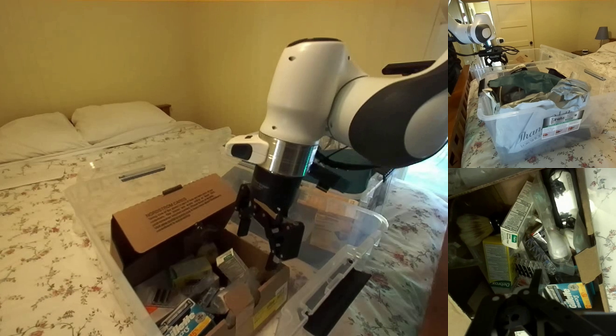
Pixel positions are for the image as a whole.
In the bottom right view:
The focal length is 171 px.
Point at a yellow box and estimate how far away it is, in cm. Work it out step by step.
Location: (496, 263)
Opposite edges: (486, 266), (513, 262)
Span in the image = √((513 - 486)² + (266 - 262)²) = 27 px
Actual span ≈ 5.3 cm
Distance = focal length · actual span / span in the image = 171 · 5.3 / 27 = 33.6 cm
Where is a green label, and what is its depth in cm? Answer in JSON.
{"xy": [514, 238], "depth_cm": 24.1}
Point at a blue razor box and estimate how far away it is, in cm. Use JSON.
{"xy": [568, 295], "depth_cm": 34.3}
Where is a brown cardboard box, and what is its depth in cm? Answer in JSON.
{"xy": [589, 214], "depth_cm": 21.9}
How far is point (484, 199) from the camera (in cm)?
31.5
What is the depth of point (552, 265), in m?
0.306
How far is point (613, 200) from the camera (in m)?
0.296
